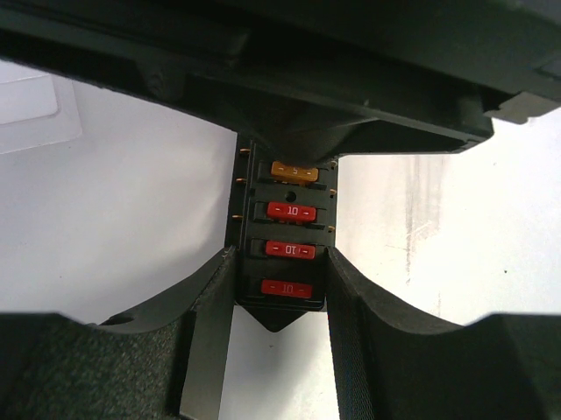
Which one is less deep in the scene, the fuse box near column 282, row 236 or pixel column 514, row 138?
The fuse box near column 282, row 236.
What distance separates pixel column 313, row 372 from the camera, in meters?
0.160 m.
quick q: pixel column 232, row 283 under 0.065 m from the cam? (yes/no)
No.
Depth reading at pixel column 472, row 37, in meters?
0.041 m.
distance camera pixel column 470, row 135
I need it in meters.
0.069 m.
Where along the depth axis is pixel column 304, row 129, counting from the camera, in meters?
0.096 m.
